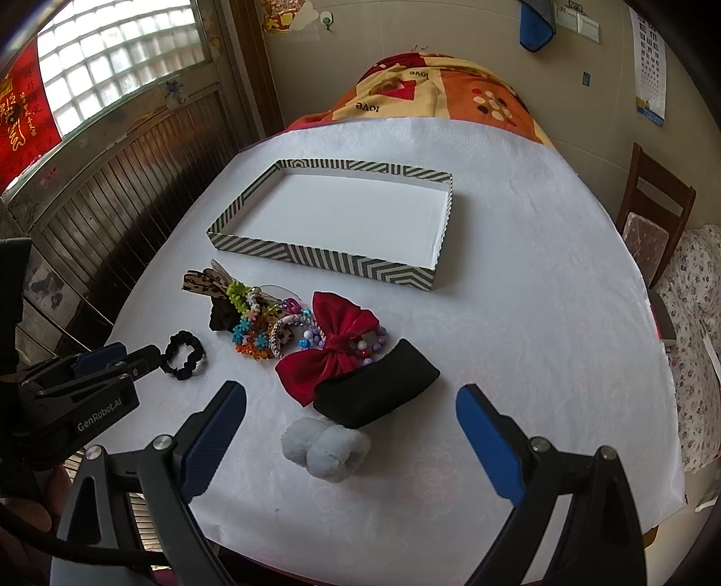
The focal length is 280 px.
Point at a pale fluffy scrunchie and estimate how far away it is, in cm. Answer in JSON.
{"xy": [331, 450], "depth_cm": 15.3}
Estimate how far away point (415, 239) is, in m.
0.356
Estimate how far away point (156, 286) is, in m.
0.368
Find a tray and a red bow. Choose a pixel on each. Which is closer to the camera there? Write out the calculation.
Tray: pixel (364, 218), depth ≈ 39.0 cm
Red bow: pixel (341, 320), depth ≈ 26.5 cm
Comparison: 26.5 < 39.0
Answer: red bow
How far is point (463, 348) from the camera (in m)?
0.263
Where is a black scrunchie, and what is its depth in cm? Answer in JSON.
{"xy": [184, 336], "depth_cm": 29.7}
